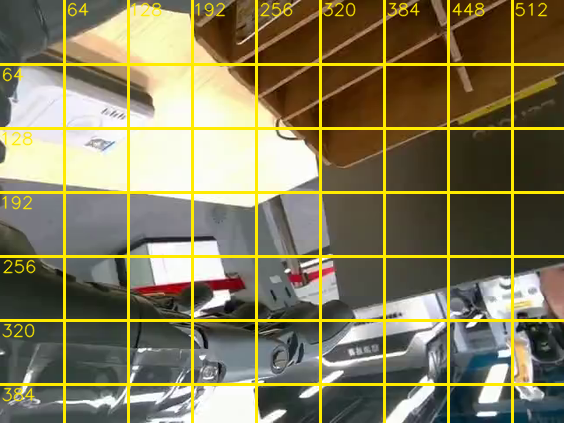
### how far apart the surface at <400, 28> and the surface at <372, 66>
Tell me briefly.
roughly 2.4cm

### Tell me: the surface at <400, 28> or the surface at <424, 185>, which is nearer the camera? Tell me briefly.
The surface at <400, 28>, by the look of it.

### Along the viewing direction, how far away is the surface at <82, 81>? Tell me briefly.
28.6cm, roughly.

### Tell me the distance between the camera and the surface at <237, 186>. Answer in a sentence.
The surface at <237, 186> sits about 67.1cm away.

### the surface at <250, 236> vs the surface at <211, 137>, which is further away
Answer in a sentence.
The surface at <250, 236> is further.

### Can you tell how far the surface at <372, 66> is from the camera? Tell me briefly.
21.8cm or so.

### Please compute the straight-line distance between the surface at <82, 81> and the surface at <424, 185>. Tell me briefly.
~29.6cm

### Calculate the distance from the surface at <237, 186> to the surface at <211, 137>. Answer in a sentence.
They're about 20.6cm apart.

